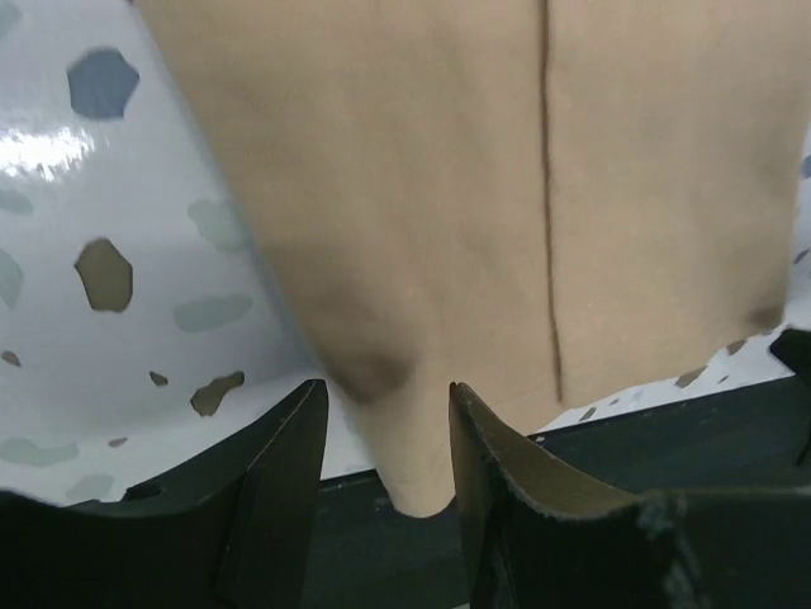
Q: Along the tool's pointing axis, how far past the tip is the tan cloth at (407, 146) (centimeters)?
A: 4.2 centimeters.
